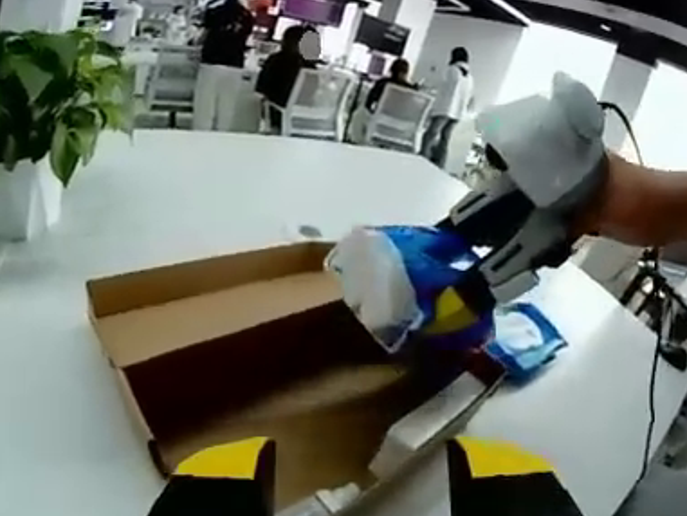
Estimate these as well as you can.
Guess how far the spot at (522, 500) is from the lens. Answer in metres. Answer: Depth: 0.068 m.
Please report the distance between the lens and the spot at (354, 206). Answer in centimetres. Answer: I'd estimate 78.8 cm.
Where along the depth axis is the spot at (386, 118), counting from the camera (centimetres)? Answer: Looks like 325.1 cm.
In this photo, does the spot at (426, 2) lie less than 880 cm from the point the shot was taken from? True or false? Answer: true
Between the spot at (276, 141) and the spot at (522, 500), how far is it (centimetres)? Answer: About 111.0 cm, straight-line.
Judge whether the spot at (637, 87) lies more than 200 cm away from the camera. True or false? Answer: true
